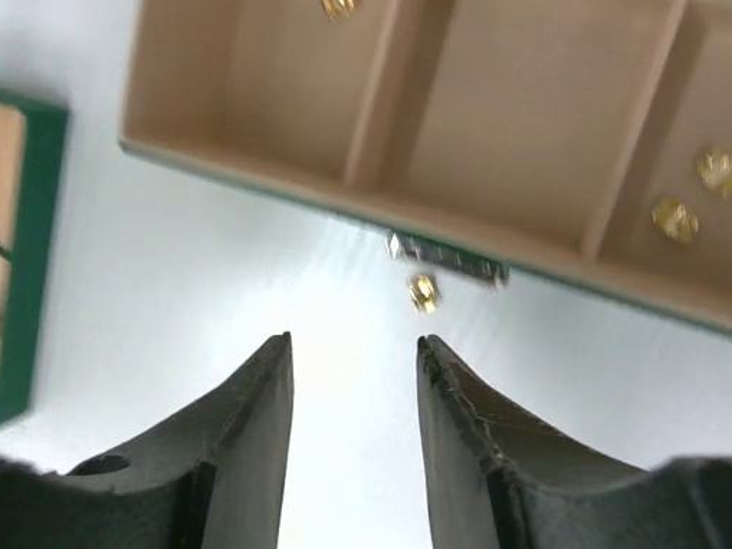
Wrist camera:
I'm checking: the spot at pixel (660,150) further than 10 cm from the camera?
yes
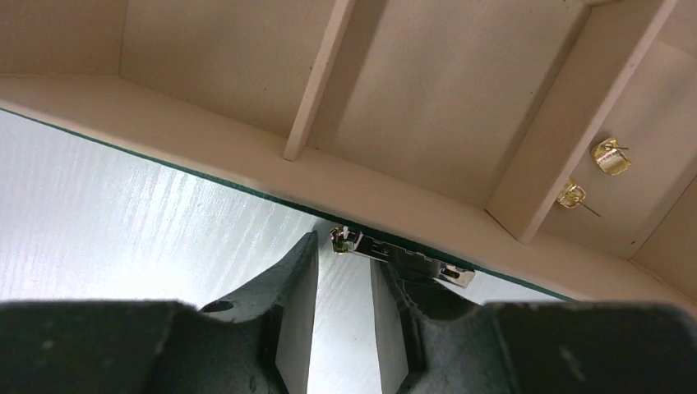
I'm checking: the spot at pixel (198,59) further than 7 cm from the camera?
yes
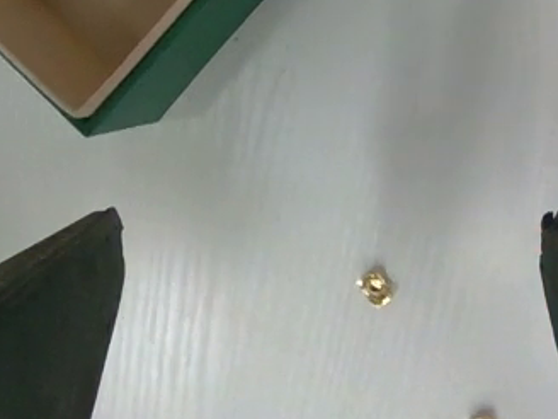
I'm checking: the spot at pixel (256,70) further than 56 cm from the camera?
no
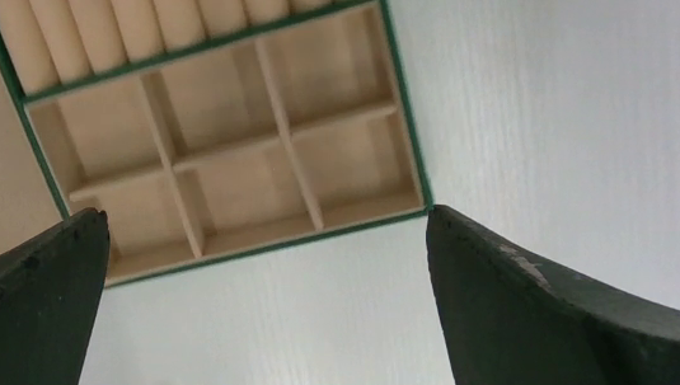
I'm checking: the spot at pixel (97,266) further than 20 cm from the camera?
no
